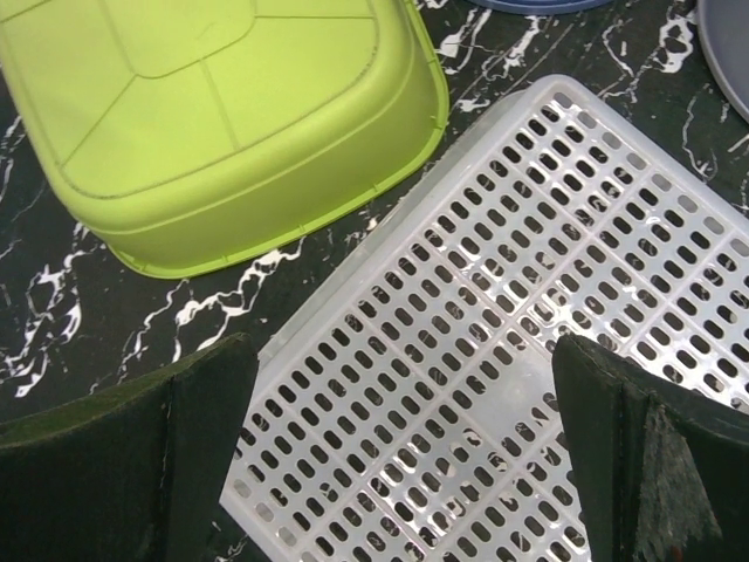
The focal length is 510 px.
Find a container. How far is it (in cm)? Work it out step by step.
Pixel: (228, 116)
Edges: (31, 138), (439, 138)
Apparent size = 439 − 31 = 408 px
True size ≈ 25.2 cm
Distance = focal length × true size ÷ apparent size = 510 × 25.2 ÷ 408 = 31.5 cm
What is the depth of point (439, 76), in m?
0.361
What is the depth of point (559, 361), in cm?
14.5
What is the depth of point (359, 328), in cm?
25.2
